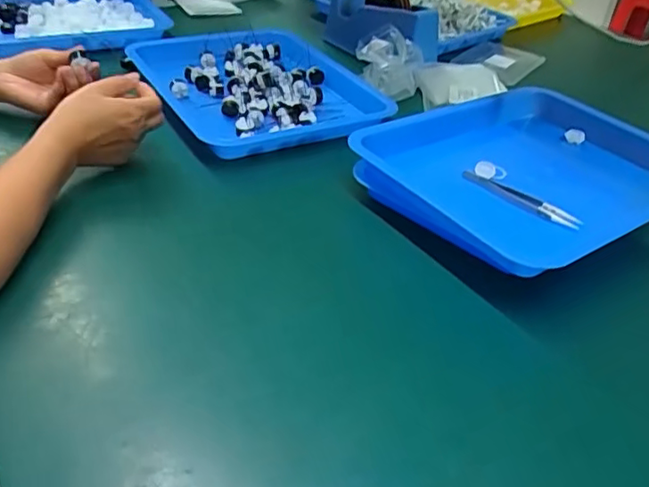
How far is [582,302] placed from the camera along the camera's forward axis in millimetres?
528

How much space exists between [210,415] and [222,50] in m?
0.602

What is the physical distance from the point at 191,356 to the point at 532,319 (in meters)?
0.290

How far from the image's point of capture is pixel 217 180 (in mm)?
618

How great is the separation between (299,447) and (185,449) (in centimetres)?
7.3

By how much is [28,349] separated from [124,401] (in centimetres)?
8.5

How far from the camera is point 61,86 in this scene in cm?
66.9

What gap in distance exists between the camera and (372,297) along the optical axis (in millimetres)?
499

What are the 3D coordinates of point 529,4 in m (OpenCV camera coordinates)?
(0.435, -0.506, 1.252)

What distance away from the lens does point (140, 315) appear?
47.6cm

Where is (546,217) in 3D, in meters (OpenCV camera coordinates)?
(0.212, -0.025, 0.565)

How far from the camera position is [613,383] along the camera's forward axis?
47.0 cm

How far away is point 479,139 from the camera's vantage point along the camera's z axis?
70.7 cm

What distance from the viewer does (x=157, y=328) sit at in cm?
46.7

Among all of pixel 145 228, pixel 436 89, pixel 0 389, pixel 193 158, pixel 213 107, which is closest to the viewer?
pixel 0 389

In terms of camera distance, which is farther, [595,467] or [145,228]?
[145,228]

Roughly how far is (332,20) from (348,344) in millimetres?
731

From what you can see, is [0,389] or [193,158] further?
[193,158]

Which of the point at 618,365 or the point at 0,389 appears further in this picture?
the point at 618,365

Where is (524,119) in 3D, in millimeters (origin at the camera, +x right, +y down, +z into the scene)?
(252, -157, 745)

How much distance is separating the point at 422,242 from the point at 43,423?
360mm

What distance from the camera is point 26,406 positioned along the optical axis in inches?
15.71

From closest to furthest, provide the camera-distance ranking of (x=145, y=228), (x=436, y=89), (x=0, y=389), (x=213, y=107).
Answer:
(x=0, y=389) < (x=145, y=228) < (x=213, y=107) < (x=436, y=89)
